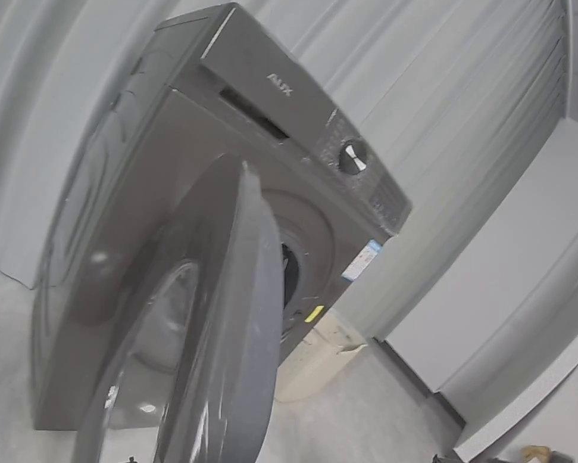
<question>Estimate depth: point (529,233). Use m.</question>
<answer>The depth is 2.39 meters.</answer>
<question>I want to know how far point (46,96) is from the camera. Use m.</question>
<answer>0.64 meters or so.</answer>
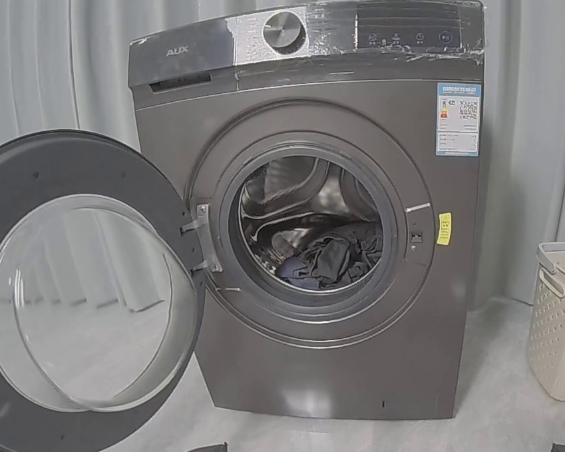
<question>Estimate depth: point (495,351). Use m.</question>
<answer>The depth is 0.85 meters.</answer>
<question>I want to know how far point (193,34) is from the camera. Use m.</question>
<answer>0.56 meters or so.</answer>
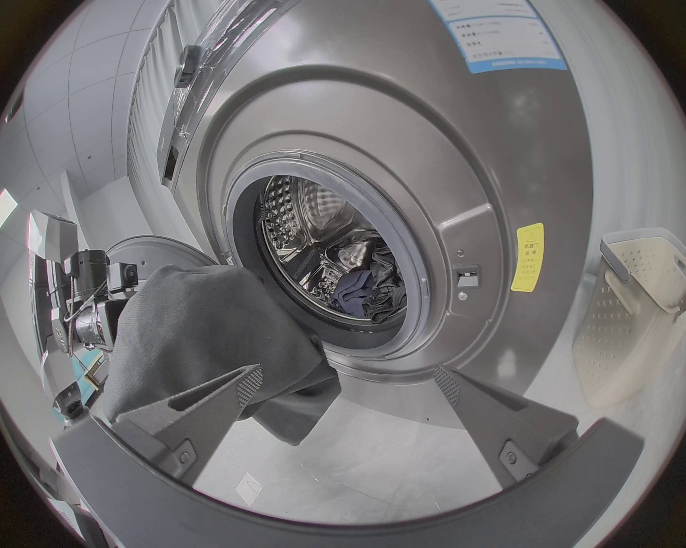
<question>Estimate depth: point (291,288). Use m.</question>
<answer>The depth is 0.40 meters.</answer>
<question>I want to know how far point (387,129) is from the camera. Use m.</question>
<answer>0.11 meters or so.</answer>
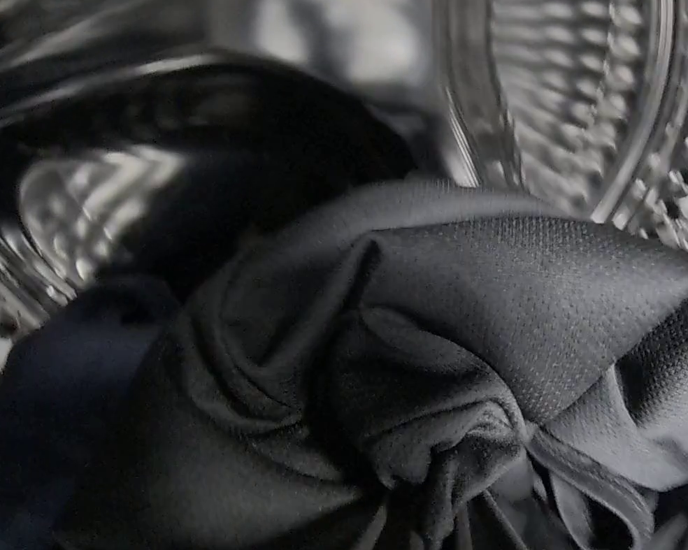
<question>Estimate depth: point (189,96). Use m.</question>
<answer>The depth is 0.16 meters.</answer>
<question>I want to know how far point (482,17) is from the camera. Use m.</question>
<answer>0.15 meters or so.</answer>
